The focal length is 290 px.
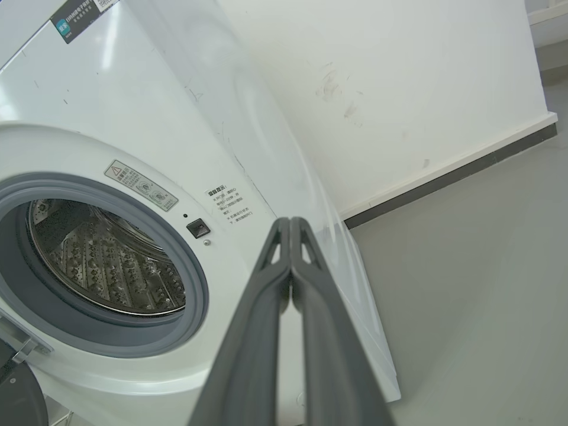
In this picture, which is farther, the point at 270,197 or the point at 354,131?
the point at 354,131

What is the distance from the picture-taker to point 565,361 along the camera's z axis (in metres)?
0.438

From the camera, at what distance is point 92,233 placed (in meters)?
0.740

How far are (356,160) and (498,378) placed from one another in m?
0.678

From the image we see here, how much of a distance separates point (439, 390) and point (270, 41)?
92.4 centimetres

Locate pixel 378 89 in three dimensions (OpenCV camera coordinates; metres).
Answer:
(0.281, -0.367, 0.848)

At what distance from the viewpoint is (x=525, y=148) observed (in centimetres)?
86.7

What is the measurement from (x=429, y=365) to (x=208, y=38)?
0.696 meters

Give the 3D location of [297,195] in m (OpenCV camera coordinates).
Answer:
(0.024, -0.030, 0.499)

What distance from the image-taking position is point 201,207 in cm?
35.6

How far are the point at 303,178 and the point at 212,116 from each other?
36.4cm

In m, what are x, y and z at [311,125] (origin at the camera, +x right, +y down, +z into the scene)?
(0.088, -0.280, 0.921)

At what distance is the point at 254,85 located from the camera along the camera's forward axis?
0.596 metres

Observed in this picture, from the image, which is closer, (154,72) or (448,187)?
(154,72)

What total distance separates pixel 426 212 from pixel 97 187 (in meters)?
0.882

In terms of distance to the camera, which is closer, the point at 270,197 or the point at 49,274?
the point at 270,197

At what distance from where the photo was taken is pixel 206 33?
433 millimetres

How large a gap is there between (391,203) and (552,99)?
688 mm

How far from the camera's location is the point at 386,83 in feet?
2.748

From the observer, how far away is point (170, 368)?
0.526 metres

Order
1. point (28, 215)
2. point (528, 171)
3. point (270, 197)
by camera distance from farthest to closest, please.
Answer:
point (528, 171) → point (28, 215) → point (270, 197)

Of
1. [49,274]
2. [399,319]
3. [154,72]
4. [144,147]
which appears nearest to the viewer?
[154,72]

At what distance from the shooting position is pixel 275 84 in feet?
2.867
